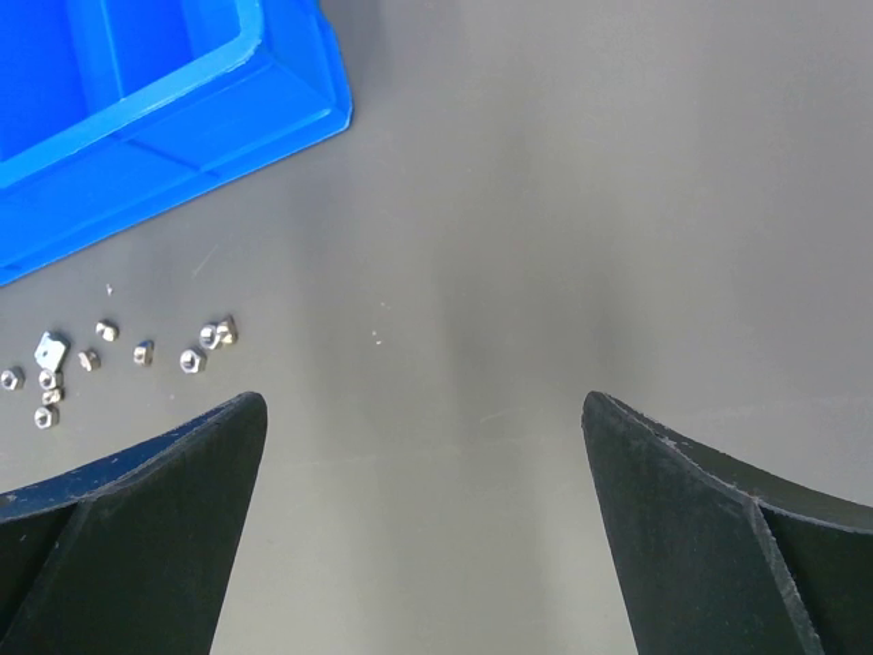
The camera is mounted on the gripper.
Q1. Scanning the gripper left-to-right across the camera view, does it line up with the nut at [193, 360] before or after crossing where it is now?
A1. before

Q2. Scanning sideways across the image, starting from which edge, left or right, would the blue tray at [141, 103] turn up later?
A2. right

